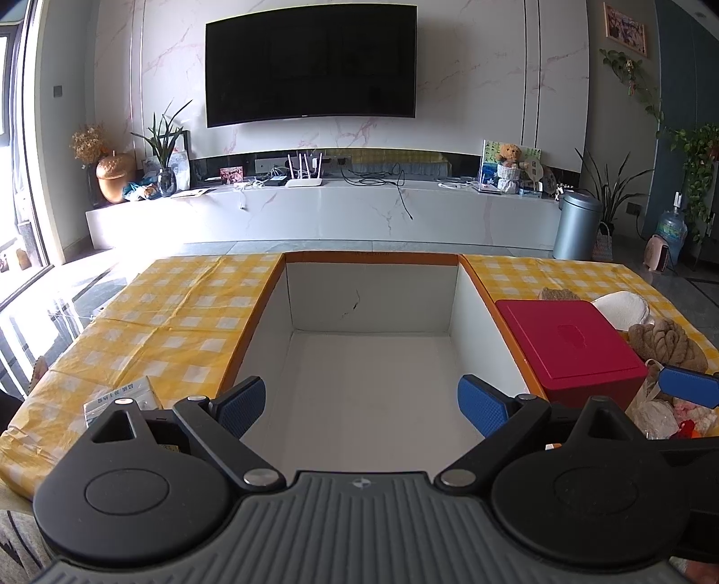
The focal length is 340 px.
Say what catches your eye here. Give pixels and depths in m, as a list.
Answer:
- packet [140, 390]: 0.192 m
- tablecloth [171, 324]: 0.434 m
- big open cardboard box [369, 324]: 0.415 m
- grey bin [578, 225]: 1.488 m
- red box [571, 342]: 0.228 m
- low white TV bench [324, 211]: 1.719 m

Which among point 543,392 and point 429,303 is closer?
point 543,392

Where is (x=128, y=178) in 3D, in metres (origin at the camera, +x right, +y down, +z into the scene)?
(-1.542, -0.807, 1.716)

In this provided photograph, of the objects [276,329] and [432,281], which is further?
[432,281]

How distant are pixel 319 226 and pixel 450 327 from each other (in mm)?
1451

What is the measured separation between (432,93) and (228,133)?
1.217 m

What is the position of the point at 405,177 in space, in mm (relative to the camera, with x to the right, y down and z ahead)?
(251, -711, 1841)

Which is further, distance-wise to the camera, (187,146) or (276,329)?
(187,146)

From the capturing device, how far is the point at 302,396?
330 mm

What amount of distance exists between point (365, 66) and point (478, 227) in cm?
106.7

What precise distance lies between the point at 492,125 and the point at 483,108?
0.118 m

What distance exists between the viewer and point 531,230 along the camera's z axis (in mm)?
1728

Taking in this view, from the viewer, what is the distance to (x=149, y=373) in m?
0.342

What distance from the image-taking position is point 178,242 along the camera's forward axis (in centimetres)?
180.8

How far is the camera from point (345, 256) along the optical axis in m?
0.373

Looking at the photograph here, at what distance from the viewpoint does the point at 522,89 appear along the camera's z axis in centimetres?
151.9

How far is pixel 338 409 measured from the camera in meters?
0.319

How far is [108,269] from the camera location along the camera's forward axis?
156.3 cm
